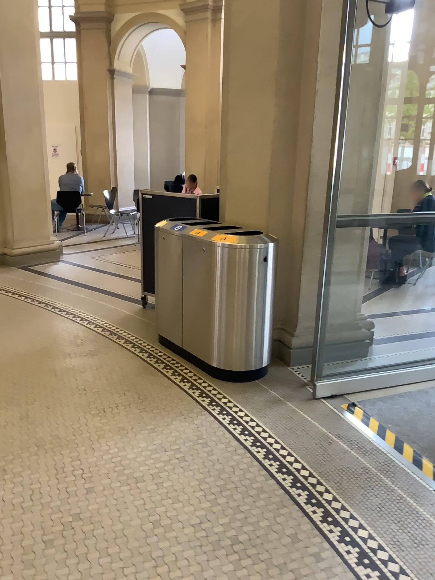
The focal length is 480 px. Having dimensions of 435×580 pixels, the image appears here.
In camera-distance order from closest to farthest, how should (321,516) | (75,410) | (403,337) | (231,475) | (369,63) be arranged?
(321,516) → (231,475) → (75,410) → (369,63) → (403,337)

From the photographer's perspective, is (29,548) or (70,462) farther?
(70,462)

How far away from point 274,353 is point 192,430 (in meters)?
1.19

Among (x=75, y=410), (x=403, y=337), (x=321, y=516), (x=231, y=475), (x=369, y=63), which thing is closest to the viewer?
(x=321, y=516)

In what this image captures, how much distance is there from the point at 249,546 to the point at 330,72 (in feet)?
8.41

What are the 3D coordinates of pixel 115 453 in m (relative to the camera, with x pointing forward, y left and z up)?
(2.53, 0.54, -0.86)

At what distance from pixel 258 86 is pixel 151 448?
2563 millimetres

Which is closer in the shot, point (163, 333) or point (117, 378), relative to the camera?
point (117, 378)

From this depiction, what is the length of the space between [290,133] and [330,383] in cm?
179

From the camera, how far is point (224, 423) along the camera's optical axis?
2836 mm

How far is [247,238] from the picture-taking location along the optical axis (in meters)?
3.18

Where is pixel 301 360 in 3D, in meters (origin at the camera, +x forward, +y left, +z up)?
(3.60, -0.62, -0.54)

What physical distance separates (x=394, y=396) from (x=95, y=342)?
235cm

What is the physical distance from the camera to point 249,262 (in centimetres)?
312

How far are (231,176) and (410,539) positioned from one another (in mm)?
2841

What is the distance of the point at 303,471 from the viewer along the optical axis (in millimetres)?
2416

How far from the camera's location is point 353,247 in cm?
378

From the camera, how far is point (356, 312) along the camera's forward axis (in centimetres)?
399

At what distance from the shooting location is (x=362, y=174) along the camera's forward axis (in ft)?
11.7

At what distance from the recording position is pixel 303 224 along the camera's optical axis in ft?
11.5

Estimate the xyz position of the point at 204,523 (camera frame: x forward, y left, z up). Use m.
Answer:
(2.06, 0.06, -1.00)

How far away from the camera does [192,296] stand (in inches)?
135
